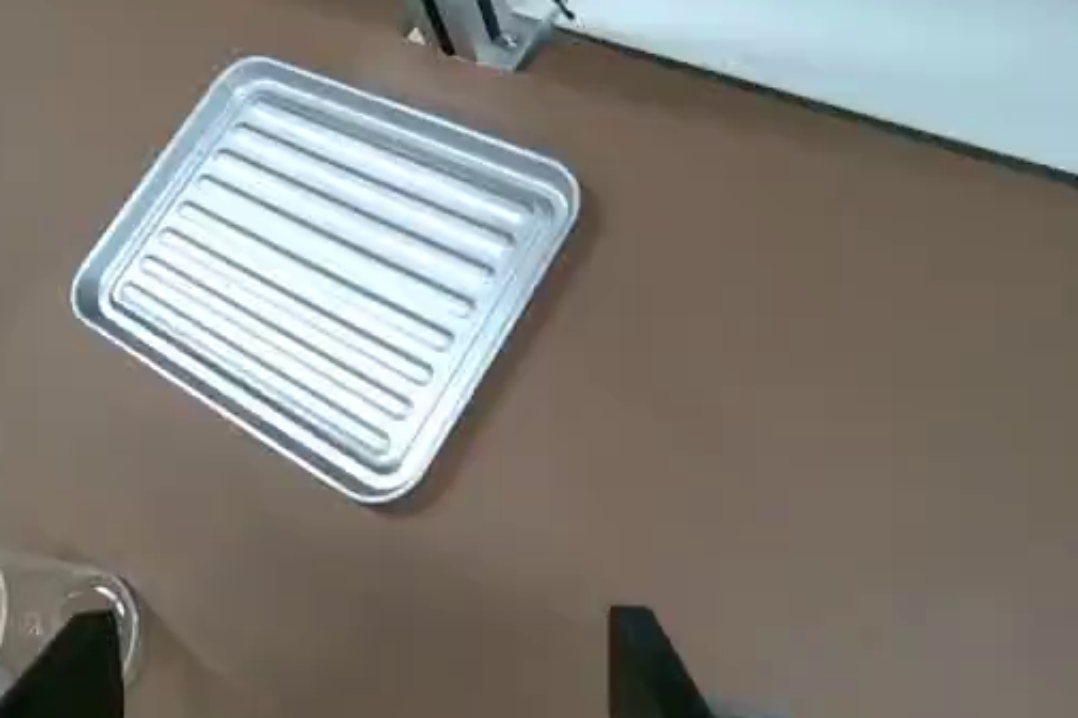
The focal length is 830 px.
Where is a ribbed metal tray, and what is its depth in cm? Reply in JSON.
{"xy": [325, 259], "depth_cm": 46.4}
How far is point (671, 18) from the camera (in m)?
0.462
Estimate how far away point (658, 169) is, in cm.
42.5
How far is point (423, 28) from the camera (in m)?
0.476
